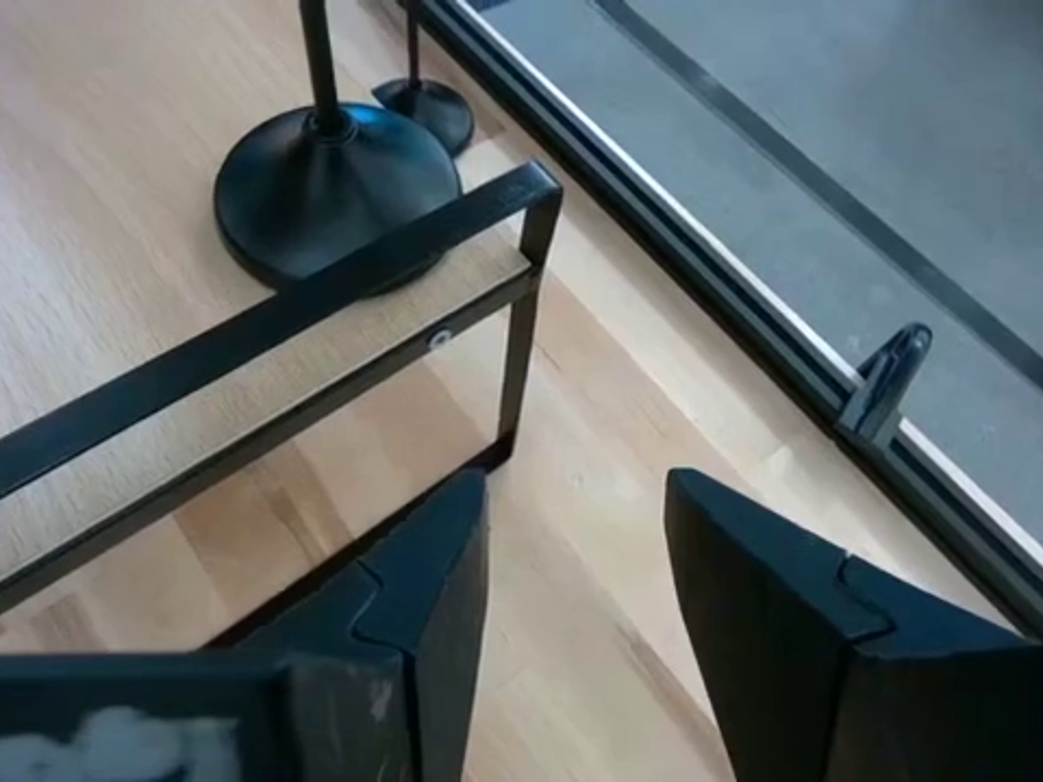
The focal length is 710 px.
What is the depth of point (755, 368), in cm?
36.5
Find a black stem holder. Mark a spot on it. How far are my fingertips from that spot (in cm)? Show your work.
Where the fingertips would meet: at (593, 509), depth ~ 10.9 cm
Black stem holder: at (337, 172), depth ~ 18.4 cm
Ahead = object depth - fingertip depth = 18.4 - 10.9 = 7.5 cm
Right of the fingertips ~ -5.9 cm
Down from the fingertips ~ -7.5 cm
Distance = sqrt(ahead**2 + right**2 + down**2) = sqrt(7.5**2 + (-5.9)**2 + (-7.5)**2) = 12.1 cm
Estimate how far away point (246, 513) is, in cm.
30.5
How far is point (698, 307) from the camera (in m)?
0.379
